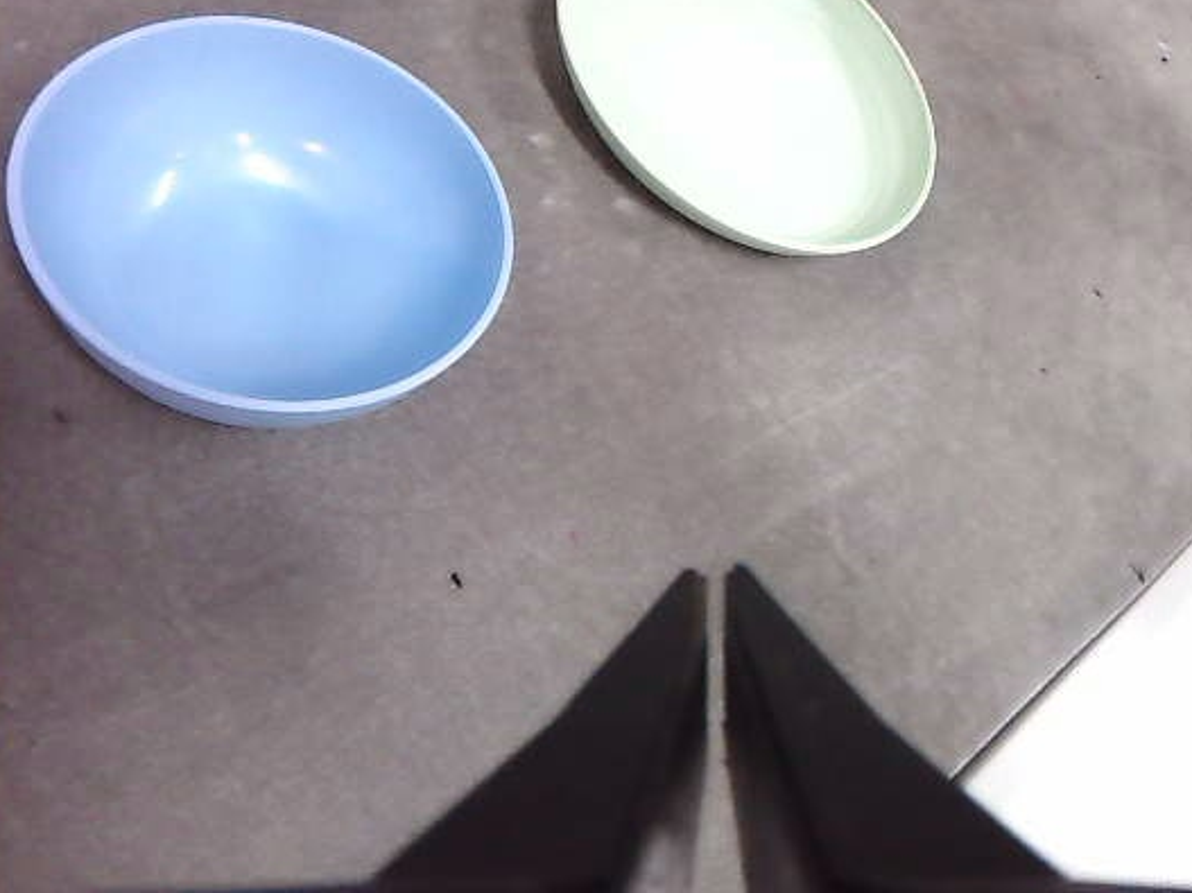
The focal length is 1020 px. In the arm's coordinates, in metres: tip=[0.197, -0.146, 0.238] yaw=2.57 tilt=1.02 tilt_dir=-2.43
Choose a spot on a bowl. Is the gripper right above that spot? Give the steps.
Bowl: pixel (256, 215)
Where the gripper would land: (398, 861)
Offset right in the picture: about -0.083 m
Offset up in the picture: about 0.186 m
Picture right, in the arm's axes = (cos(yaw), sin(yaw)) = (cos(2.57), sin(2.57)) = (-0.841, 0.541)
Picture up, in the arm's axes = (-sin(yaw), cos(yaw)) = (-0.541, -0.841)
Move = offset right * picture right + offset up * picture up = -0.083 * (-0.841, 0.541) + 0.186 * (-0.541, -0.841) = (-0.031, -0.201) m
New position = tip + move = (0.197, -0.146) + (-0.031, -0.201) = (0.166, -0.347) m
Distance to move = sqrt((-0.031)^2 + (-0.201)^2) = 0.203 m
Lined up (within 0.02 m)? 0.203 >= 0.02, so no
